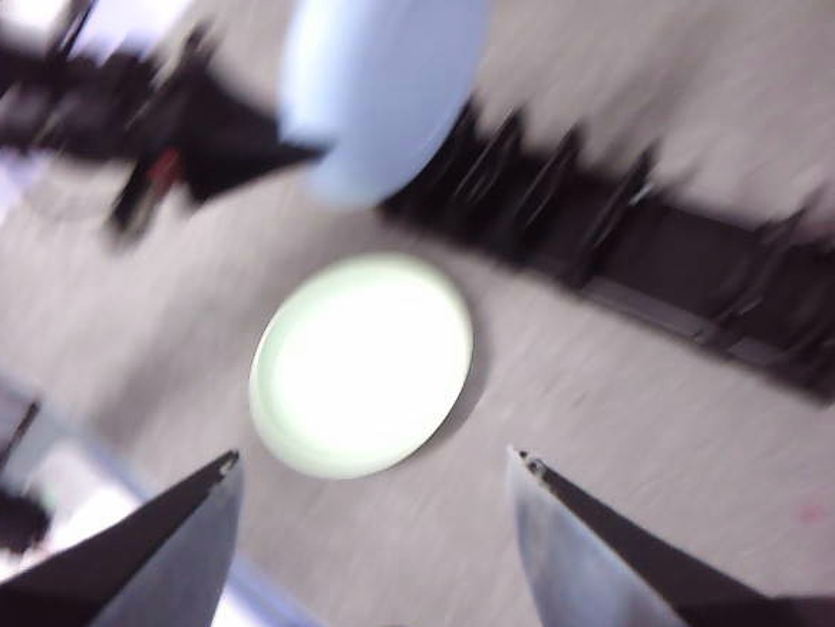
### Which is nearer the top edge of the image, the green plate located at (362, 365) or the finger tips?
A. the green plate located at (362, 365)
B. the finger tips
A. the green plate located at (362, 365)

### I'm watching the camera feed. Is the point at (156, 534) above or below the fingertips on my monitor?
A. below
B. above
A. below

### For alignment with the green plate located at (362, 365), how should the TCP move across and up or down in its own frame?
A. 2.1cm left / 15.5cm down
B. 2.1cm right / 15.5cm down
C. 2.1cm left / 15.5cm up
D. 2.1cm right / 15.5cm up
A. 2.1cm left / 15.5cm down

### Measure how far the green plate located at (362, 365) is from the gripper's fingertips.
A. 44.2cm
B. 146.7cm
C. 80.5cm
A. 44.2cm

